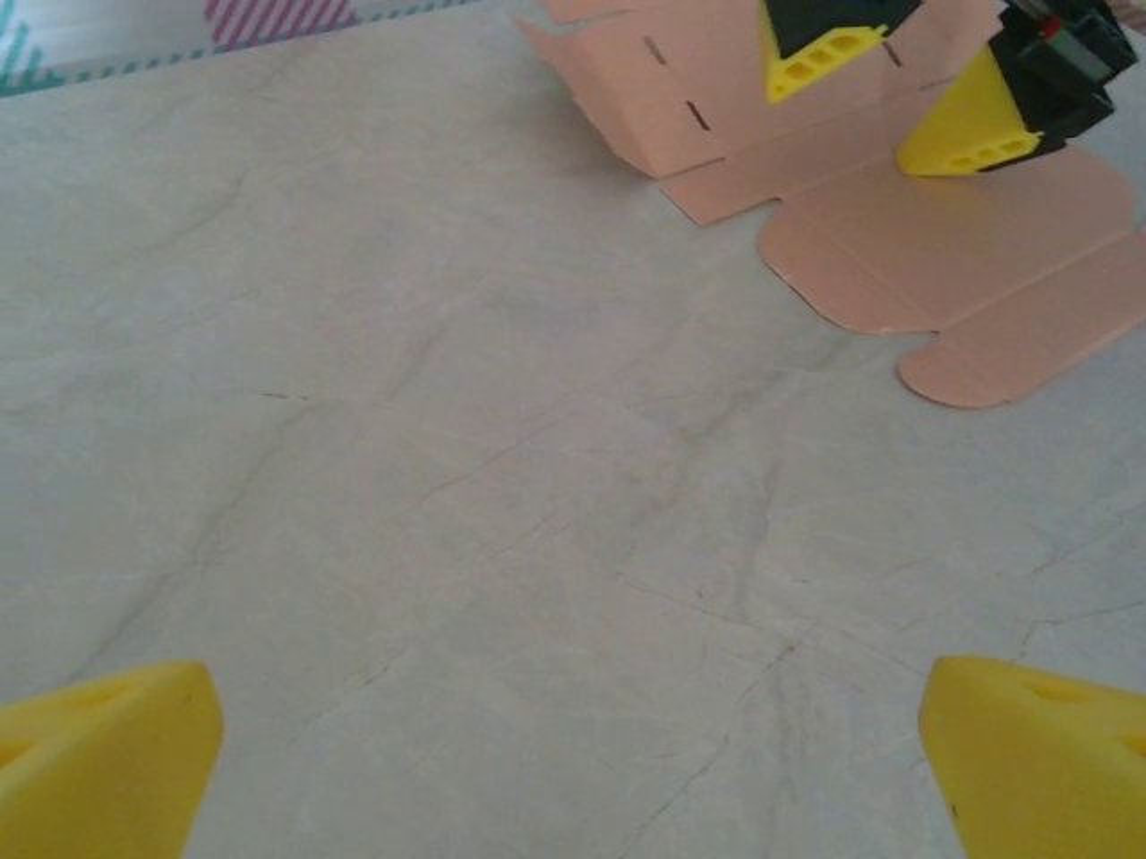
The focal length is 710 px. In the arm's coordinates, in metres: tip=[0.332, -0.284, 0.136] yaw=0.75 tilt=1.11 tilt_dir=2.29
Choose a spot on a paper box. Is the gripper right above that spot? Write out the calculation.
Paper box: pixel (897, 251)
Where the gripper would land: (536, 831)
Gap right in the picture ≈ 0.164 m
Gap up in the picture ≈ 0.238 m
Picture right, in the arm's axes = (cos(yaw), sin(yaw)) = (cos(0.75), sin(0.75)) = (0.732, 0.682)
Picture up, in the arm's axes = (-sin(yaw), cos(yaw)) = (-0.682, 0.732)
Move = gap right · picture right + gap up · picture up = 0.164 · (0.732, 0.682) + 0.238 · (-0.682, 0.732) = (-0.042, 0.286) m
New position = tip + move = (0.332, -0.284) + (-0.042, 0.286) = (0.290, 0.002) m
Length of the move = √((-0.042)² + 0.286²) = 0.289 m
Lined up (within 0.02 m)? 0.289 ≥ 0.02, so no
